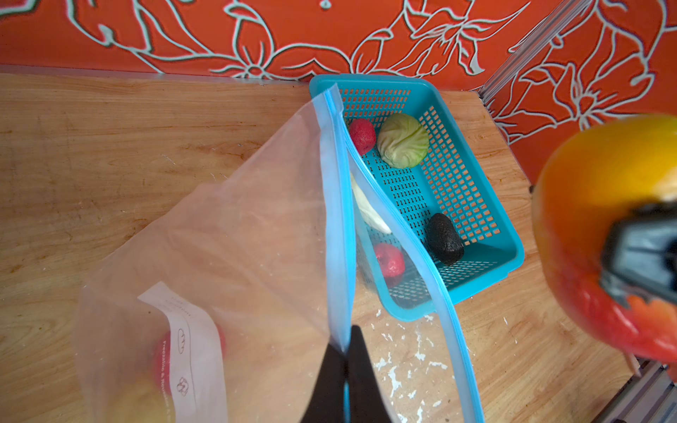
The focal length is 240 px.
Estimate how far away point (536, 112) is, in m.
0.66
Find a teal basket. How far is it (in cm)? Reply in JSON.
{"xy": [447, 187], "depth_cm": 45.5}
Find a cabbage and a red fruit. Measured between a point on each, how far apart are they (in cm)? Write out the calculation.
Cabbage: at (403, 143), depth ≈ 41.9 cm
Red fruit: at (363, 134), depth ≈ 42.4 cm
Offset across the image ≈ 7.2 cm
Depth offset = 42.4 - 41.9 = 0.5 cm
Total distance = √(offset across the image² + depth offset²) = √(7.2² + 0.5²) = 7.2 cm
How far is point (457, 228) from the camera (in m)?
0.44
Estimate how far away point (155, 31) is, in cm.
37.3
